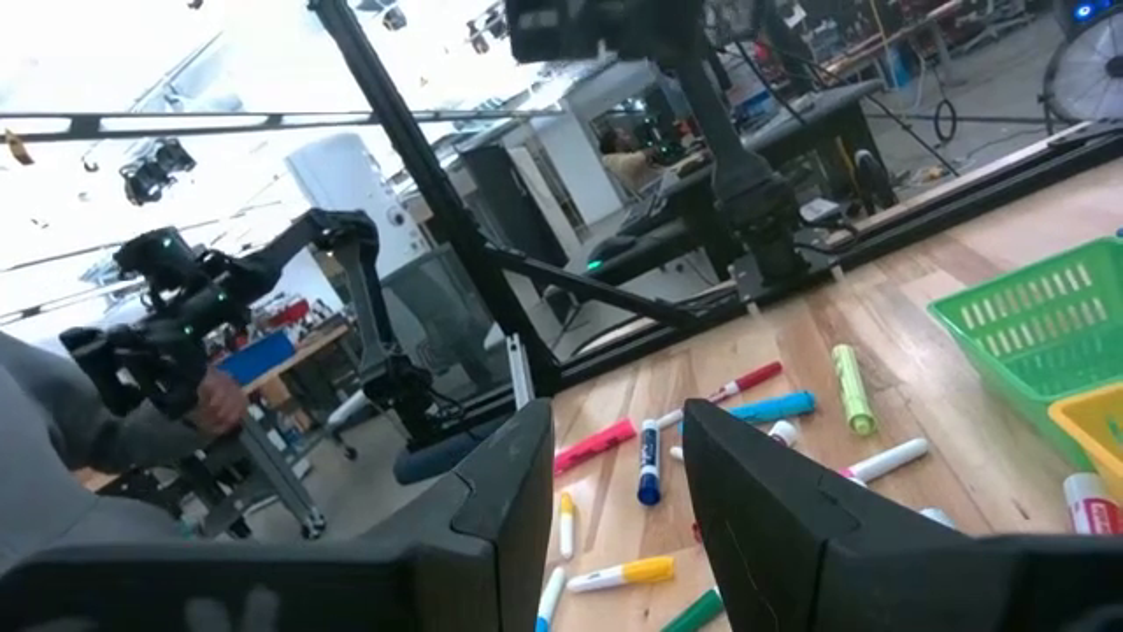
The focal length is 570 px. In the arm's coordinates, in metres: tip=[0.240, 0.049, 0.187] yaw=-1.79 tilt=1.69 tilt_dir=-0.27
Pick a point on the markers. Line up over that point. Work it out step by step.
Markers: pixel (650, 466)
Going straight down, the gripper lands: below the image
Gap right in the image ≈ -0.026 m
Gap up in the image ≈ 0.343 m
Image right, in the arm's axes = (cos(yaw), sin(yaw)) = (cos(-1.79), sin(-1.79)) = (-0.217, -0.976)
Image up, in the arm's axes = (-sin(yaw), cos(yaw)) = (0.976, -0.217)
Move = gap right × image right + gap up × image up = -0.026 × (-0.217, -0.976) + 0.343 × (0.976, -0.217) = (0.340, -0.049) m
Goal = tip + move = (0.240, 0.049) + (0.340, -0.049) = (0.580, 0.000) m
Distance to move = √(0.340² + (-0.049)²) = 0.344 m
Lined up to begin with (within 0.02 m)? 0.344 ≥ 0.02, so no
